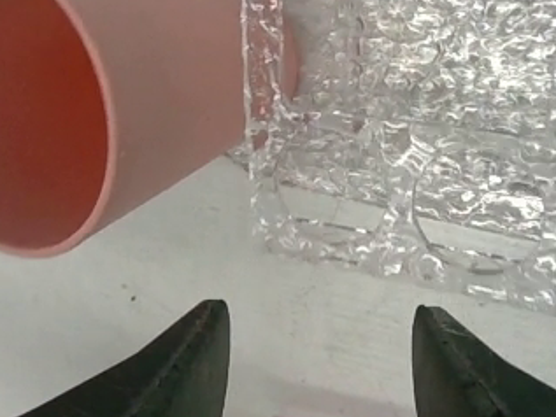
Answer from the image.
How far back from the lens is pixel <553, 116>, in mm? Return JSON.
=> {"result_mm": 248}
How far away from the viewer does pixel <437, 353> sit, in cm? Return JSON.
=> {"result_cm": 11}
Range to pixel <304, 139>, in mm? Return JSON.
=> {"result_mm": 301}
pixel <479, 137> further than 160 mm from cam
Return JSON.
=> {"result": true}
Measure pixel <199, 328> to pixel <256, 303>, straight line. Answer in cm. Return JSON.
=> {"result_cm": 22}
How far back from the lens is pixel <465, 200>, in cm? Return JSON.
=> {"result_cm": 28}
